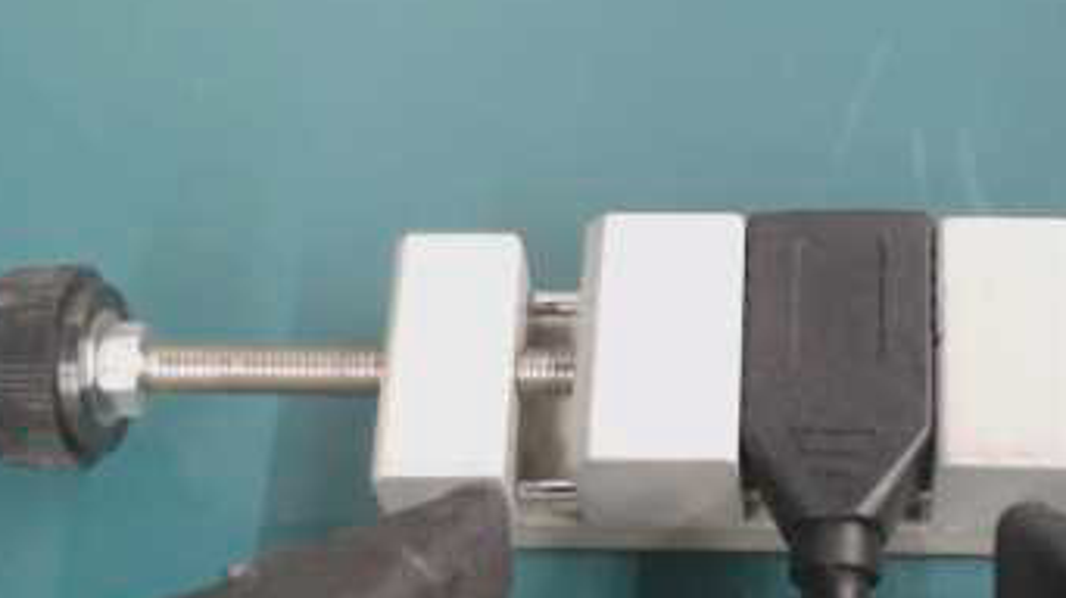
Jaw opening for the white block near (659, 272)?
Approximately 1.6 cm.
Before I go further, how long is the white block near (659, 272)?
That's around 3.2 cm.
